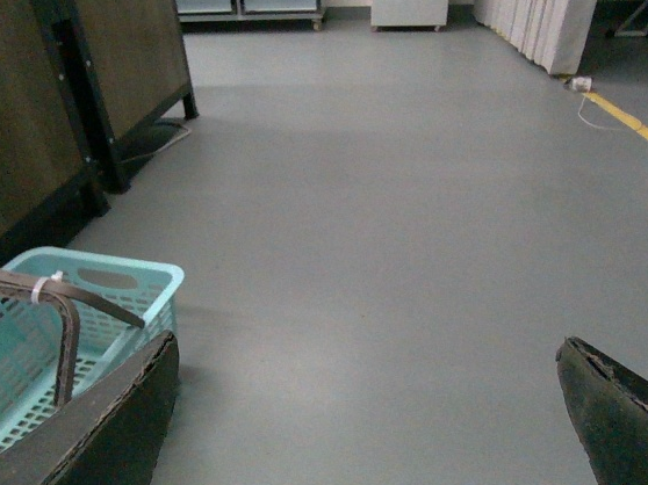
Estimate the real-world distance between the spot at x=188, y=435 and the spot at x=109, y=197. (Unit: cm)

88.4 centimeters.

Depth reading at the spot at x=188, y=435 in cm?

68.3 centimeters.

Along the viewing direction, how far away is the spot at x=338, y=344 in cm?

82.9 centimeters.

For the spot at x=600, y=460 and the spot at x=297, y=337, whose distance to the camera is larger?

The spot at x=297, y=337.

